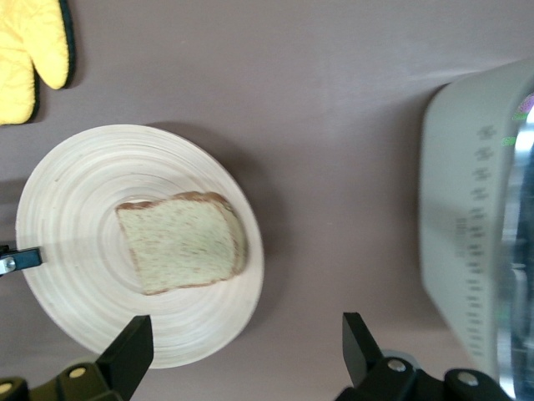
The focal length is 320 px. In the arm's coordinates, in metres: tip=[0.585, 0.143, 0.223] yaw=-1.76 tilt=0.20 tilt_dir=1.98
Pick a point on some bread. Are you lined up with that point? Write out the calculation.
Bread: at (179, 242)
Where the gripper would land: (289, 209)
Gap right in the picture ≈ -0.127 m
Gap up in the picture ≈ -0.038 m
Picture right, in the arm's axes = (cos(yaw), sin(yaw)) = (cos(-1.76), sin(-1.76)) = (-0.188, -0.982)
Picture up, in the arm's axes = (-sin(yaw), cos(yaw)) = (0.982, -0.188)
Move = gap right × picture right + gap up × picture up = -0.127 × (-0.188, -0.982) + (-0.038) × (0.982, -0.188) = (-0.013, 0.132) m
Target = tip + move = (0.585, 0.143) + (-0.013, 0.132) = (0.572, 0.275) m
Length of the move = √((-0.013)² + 0.132²) = 0.133 m
Lined up (within 0.02 m)? 0.133 ≥ 0.02, so no
